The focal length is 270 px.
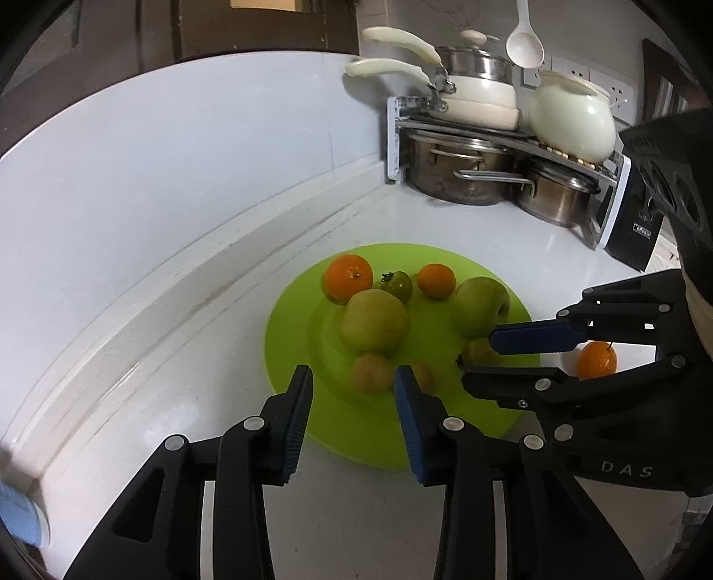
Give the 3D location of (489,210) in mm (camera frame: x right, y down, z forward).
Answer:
(229, -154, 401)

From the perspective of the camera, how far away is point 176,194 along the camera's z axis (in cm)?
20.7

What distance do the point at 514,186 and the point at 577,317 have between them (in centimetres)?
42.1

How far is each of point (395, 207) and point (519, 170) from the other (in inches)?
9.98

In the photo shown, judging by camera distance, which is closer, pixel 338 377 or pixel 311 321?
pixel 338 377

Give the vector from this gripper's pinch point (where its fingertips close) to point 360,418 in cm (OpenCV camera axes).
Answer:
(0.5, 3.9, 3.3)

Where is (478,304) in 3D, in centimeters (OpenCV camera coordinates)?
(9.1, 0.2, 18.4)

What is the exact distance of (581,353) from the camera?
17.2cm

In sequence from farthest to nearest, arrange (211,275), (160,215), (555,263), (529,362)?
(555,263) → (211,275) → (160,215) → (529,362)

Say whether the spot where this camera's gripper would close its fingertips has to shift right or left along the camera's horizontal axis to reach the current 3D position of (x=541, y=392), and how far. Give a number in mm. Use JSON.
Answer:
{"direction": "right", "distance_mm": 73}

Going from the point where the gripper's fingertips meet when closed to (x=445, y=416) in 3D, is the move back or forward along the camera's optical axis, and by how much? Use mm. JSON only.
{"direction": "back", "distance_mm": 48}

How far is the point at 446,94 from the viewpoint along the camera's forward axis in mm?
327

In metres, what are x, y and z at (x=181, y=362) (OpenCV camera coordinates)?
(-0.159, 0.055, 0.213)

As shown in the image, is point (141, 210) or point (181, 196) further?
point (181, 196)

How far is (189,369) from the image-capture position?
208 millimetres

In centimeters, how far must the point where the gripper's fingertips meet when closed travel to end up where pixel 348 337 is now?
5.5

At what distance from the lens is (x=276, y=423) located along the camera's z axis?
8.3 centimetres

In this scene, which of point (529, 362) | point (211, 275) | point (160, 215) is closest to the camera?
point (529, 362)

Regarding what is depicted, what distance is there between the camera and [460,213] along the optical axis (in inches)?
15.32

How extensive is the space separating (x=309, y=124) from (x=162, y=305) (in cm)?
28.2

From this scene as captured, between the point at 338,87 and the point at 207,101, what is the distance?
0.679 feet

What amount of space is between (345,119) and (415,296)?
298 mm

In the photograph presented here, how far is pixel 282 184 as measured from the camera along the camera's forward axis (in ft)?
1.034

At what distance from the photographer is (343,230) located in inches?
14.22

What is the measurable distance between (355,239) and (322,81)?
0.232 m

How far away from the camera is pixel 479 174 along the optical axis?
1.111 ft
